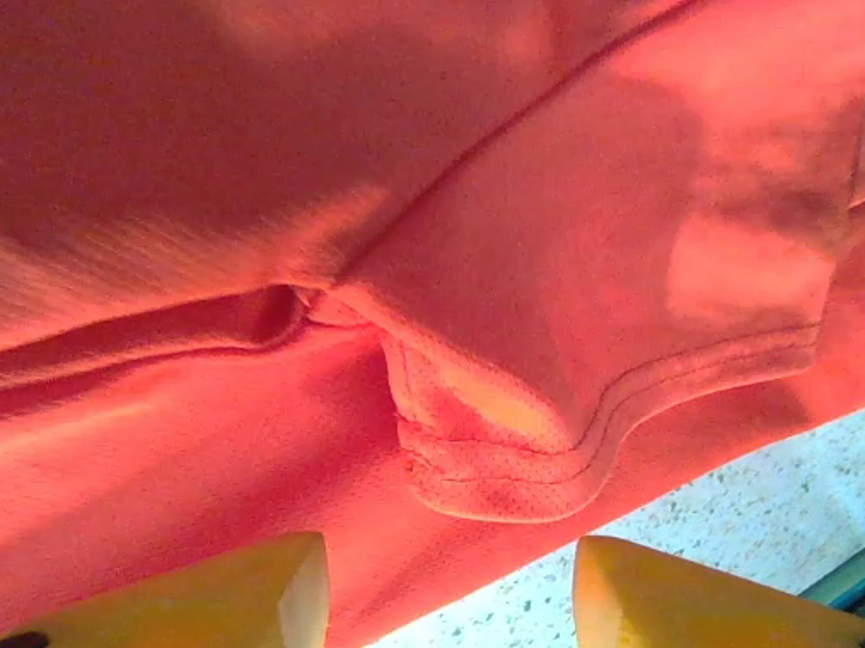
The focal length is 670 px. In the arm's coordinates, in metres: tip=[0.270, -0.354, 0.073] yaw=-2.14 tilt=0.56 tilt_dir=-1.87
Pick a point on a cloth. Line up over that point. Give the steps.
Cloth: pixel (377, 234)
Spot straight below the gripper: (315, 419)
Error right in the image ~ 0.005 m
Error up in the image ~ 0.042 m
Image right, in the arm's axes = (cos(yaw), sin(yaw)) = (cos(-2.14), sin(-2.14)) = (-0.539, -0.842)
Image up, in the arm's axes = (-sin(yaw), cos(yaw)) = (0.842, -0.539)
Move = error right * image right + error up * image up = 0.005 * (-0.539, -0.842) + 0.042 * (0.842, -0.539) = (0.033, -0.027) m
New position = tip + move = (0.270, -0.354) + (0.033, -0.027) = (0.303, -0.381) m
Length of the move = sqrt(0.033**2 + (-0.027)**2) = 0.043 m
Lined up before moving (within 0.02 m)? 0.043 >= 0.02, so no
